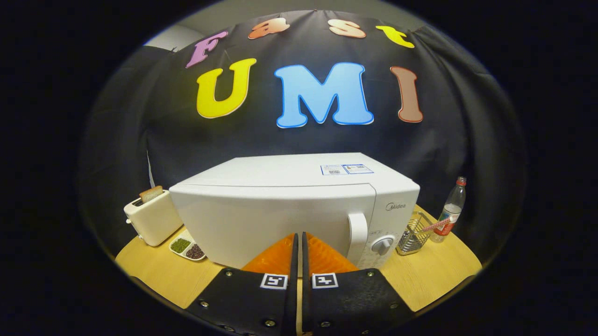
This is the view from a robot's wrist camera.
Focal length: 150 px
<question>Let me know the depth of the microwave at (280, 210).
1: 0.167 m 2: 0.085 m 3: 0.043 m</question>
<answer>1</answer>
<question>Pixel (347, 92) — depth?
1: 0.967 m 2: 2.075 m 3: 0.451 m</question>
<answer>3</answer>
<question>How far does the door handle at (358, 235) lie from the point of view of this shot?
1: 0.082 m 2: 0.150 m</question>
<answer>2</answer>
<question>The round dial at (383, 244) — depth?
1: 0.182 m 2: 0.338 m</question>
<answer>1</answer>
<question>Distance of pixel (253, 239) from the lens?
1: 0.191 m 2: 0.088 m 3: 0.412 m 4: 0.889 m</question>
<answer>1</answer>
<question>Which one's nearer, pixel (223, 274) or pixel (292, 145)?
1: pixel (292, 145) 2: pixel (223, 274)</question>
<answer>2</answer>
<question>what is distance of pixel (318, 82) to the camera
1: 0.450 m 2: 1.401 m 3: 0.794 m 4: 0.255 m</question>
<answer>1</answer>
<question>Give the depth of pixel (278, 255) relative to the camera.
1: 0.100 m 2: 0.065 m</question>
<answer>1</answer>
